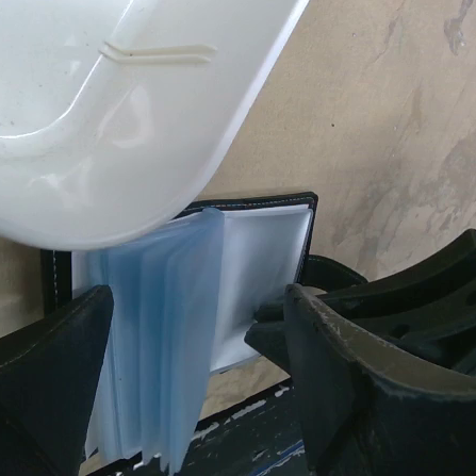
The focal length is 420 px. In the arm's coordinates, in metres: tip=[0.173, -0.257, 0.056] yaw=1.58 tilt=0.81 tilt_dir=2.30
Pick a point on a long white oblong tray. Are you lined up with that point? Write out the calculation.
Long white oblong tray: pixel (60, 103)
Going straight down, the gripper lands at: (158, 268)
Gap right in the picture: about -0.025 m
Gap up in the picture: about 0.064 m
Picture right, in the arm's axes = (cos(yaw), sin(yaw)) = (cos(1.58), sin(1.58)) = (-0.009, 1.000)
Picture up, in the arm's axes = (-sin(yaw), cos(yaw)) = (-1.000, -0.009)
Move = gap right * picture right + gap up * picture up = -0.025 * (-0.009, 1.000) + 0.064 * (-1.000, -0.009) = (-0.064, -0.026) m
Goal = tip + move = (0.173, -0.257) + (-0.064, -0.026) = (0.109, -0.283) m
Length of the move = sqrt((-0.064)^2 + (-0.026)^2) = 0.069 m
Lined up (within 0.02 m)? 0.069 >= 0.02, so no
